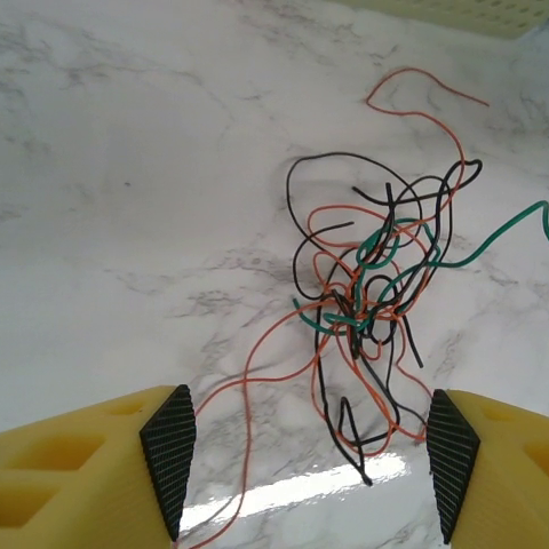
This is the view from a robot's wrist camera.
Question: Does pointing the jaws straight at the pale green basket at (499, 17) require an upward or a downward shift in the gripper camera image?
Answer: The gripper, to aim squarely at the pale green basket, must move in the image up.

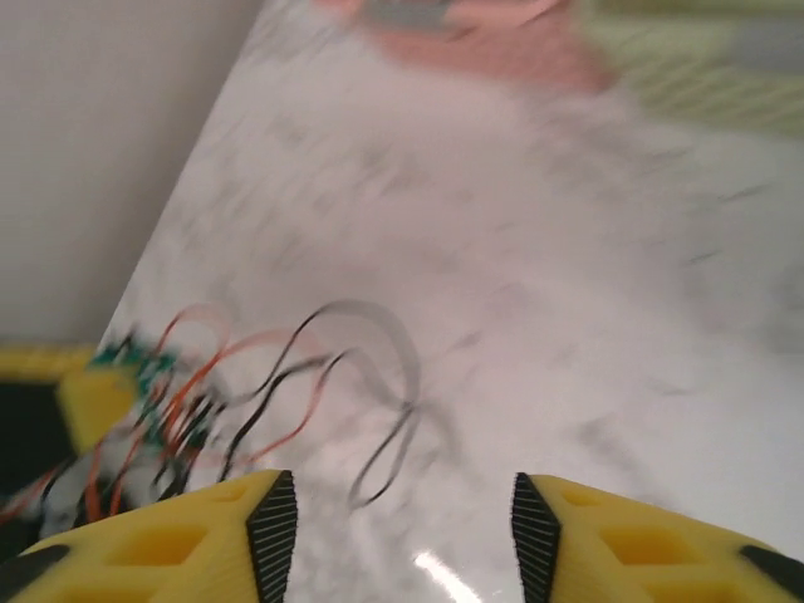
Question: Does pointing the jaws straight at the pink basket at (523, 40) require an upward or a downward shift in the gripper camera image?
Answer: The gripper, to aim squarely at the pink basket at (523, 40), must move in the image up.

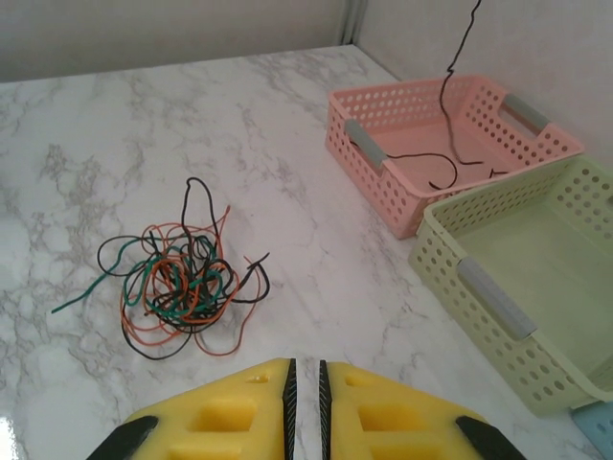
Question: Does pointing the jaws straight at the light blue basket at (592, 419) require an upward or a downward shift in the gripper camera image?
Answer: The gripper, to aim squarely at the light blue basket, must move in the image down.

